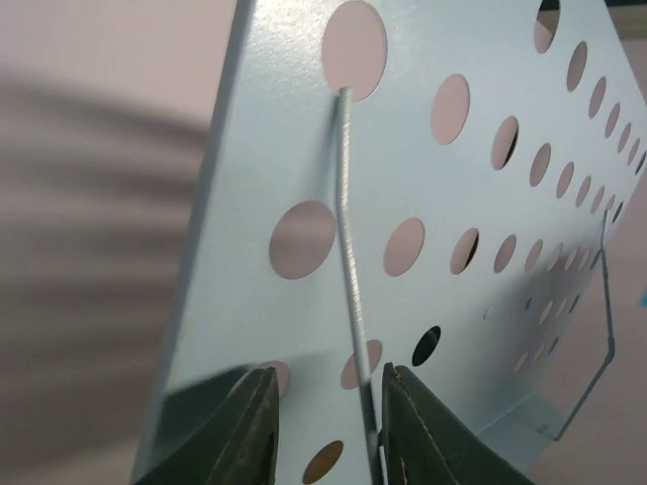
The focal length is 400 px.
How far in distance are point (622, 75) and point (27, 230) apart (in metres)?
0.503

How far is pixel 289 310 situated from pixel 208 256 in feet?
0.094

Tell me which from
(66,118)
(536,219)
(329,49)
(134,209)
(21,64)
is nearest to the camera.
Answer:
(329,49)

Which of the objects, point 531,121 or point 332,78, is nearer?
point 332,78

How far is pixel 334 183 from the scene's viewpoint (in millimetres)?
94

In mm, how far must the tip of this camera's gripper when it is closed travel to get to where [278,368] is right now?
16

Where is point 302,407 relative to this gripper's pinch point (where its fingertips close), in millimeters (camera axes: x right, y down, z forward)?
(-8, 14, 24)

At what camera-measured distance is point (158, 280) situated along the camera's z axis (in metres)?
0.499

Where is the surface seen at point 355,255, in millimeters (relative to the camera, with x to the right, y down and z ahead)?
(8, 3, 109)

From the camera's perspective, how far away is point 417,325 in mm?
150

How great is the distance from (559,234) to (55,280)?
478 millimetres

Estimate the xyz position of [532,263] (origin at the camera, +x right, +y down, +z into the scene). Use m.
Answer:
(0.116, 0.010, 0.223)

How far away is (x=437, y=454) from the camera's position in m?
0.058

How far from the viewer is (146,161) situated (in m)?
0.441

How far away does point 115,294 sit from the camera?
472mm

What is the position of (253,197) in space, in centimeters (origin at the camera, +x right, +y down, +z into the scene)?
(-1.5, -1.0, 8.0)

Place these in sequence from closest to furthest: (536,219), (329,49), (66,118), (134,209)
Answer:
(329,49) < (536,219) < (66,118) < (134,209)

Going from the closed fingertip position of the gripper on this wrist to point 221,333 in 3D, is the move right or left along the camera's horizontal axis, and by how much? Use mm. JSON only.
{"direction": "left", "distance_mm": 24}

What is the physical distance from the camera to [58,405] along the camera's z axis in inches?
18.72

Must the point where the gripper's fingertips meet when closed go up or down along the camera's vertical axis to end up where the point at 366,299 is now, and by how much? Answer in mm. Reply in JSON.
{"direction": "up", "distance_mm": 18}

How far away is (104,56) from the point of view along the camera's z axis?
0.385 m

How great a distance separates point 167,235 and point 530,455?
17.05 inches

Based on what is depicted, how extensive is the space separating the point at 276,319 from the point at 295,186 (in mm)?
33

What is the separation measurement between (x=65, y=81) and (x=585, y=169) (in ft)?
1.442

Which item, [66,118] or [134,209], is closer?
[66,118]

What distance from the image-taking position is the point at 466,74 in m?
0.114
